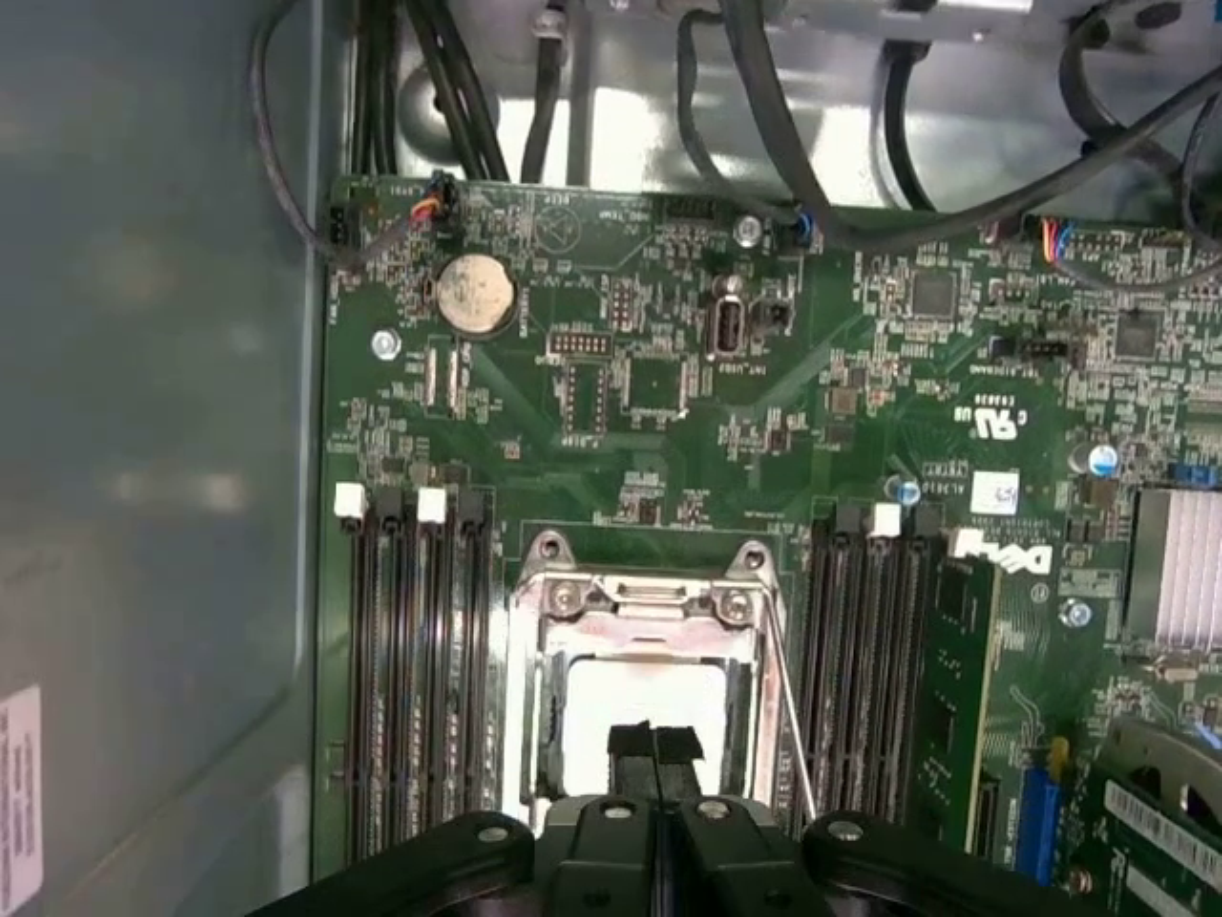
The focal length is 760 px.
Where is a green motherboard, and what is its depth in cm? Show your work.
Position in the image: (646, 377)
Edge pixels: (321, 529), (1137, 529)
Size in pixels = 1137 − 321 = 816 px
Actual size ≈ 23.1 cm
Distance = focal length × actual size / size in pixels = 760 × 23.1 / 816 = 21.5 cm
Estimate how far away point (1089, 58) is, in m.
0.219
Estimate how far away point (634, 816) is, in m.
0.114
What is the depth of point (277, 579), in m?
0.190
